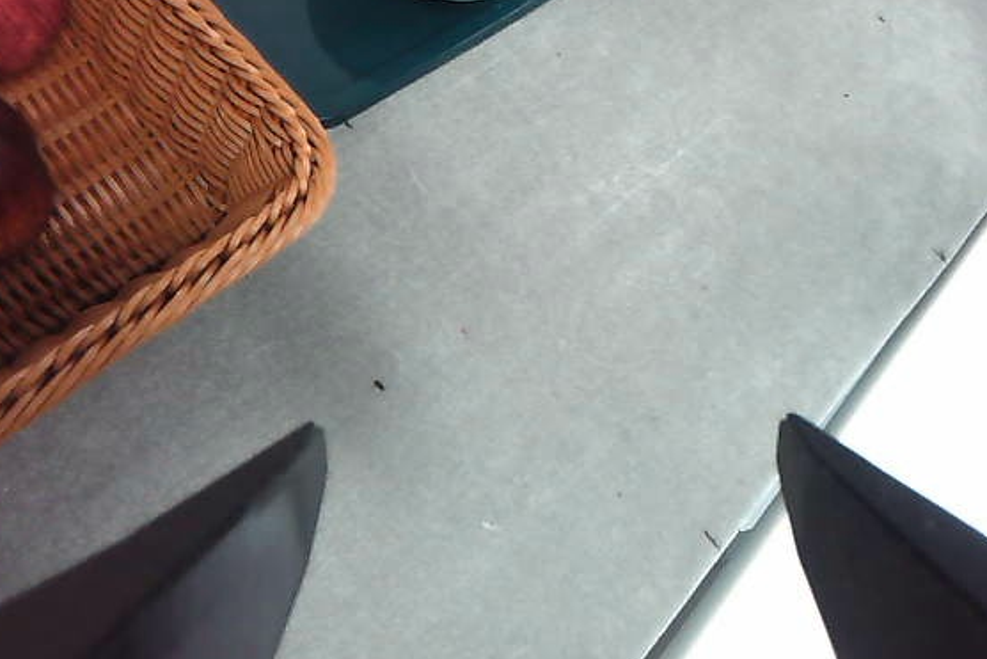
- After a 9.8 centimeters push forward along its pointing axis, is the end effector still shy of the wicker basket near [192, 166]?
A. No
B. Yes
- B
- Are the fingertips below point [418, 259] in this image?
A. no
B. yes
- B
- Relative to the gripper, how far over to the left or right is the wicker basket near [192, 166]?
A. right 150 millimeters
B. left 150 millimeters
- B
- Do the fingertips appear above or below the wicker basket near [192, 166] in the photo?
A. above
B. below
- B
